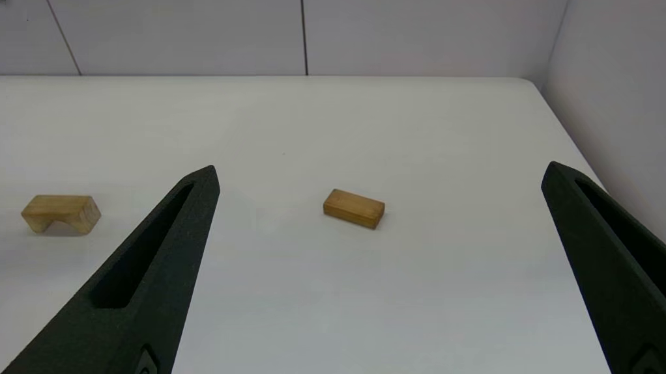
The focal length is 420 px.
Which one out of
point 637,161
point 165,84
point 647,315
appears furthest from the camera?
point 165,84

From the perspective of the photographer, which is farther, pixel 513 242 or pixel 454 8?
pixel 454 8

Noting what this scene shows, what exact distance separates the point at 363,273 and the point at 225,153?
0.263 meters

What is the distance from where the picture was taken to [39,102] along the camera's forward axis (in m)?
0.676

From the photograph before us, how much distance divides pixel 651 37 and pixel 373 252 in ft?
1.255

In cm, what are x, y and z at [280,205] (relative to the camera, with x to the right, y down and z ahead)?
(-5.8, 2.0, 46.4)

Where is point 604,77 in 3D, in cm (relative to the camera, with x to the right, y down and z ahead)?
(34.9, -14.1, 53.4)

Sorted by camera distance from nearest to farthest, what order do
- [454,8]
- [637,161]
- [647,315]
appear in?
[647,315], [637,161], [454,8]

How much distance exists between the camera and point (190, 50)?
2.240 feet

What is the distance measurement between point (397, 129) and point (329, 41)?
19.5 centimetres

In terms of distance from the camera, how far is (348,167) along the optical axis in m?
0.515

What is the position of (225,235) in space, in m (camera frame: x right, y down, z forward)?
(-0.109, 0.049, 0.430)

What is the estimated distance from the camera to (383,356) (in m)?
0.320

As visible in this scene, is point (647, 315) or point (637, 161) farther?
point (637, 161)

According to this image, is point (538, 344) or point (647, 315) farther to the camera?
point (538, 344)

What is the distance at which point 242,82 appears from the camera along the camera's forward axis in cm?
70.7

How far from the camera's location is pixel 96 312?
0.075 meters

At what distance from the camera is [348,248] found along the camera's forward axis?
1.345 ft

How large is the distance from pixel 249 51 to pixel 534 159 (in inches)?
17.90

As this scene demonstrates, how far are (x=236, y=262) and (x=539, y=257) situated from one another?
0.288 m

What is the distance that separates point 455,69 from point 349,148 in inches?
10.60

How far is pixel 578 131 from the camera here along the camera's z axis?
591 mm

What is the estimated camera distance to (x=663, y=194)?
16.90 inches
